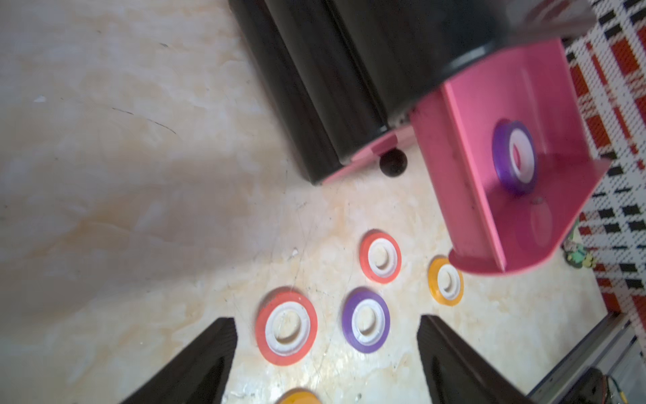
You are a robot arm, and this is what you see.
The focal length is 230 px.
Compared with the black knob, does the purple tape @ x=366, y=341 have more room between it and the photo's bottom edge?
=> no
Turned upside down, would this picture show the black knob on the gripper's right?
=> no
